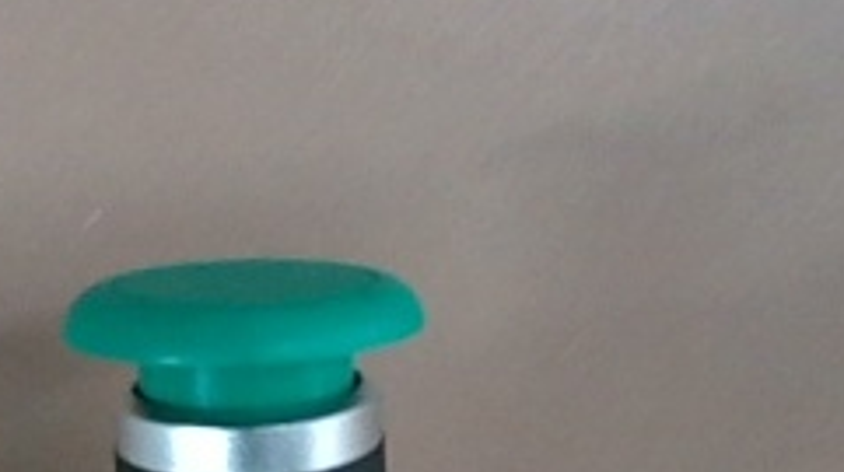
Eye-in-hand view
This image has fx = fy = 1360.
Q1. Reading the photo left to right like a line of English text, do you come to the green button near 243,340 after or before the photo's centre?
a: before
b: after
A1. a

Q2. A puck slides from the green button near 243,340 horizontally toward the left border of the image. Will it go over the image's central vertical line?
a: no
b: yes
A2. a

